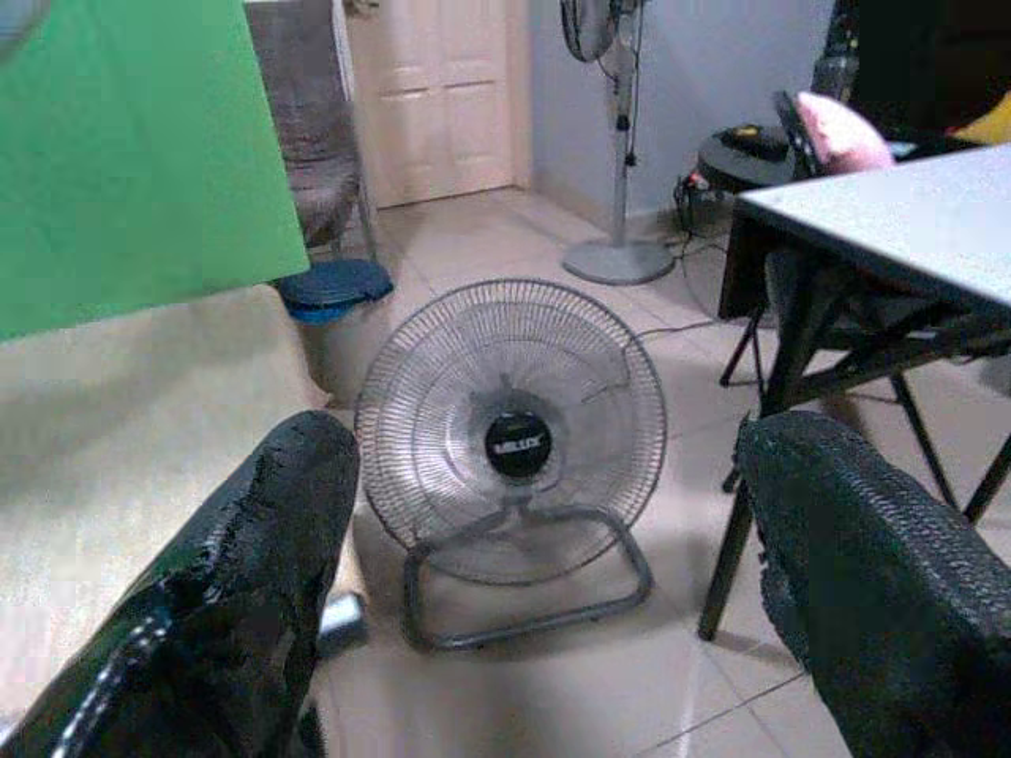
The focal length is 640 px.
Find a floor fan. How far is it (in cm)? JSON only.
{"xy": [509, 427], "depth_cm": 84.1}
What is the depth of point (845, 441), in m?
0.08
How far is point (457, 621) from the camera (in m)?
1.00
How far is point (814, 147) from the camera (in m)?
0.92
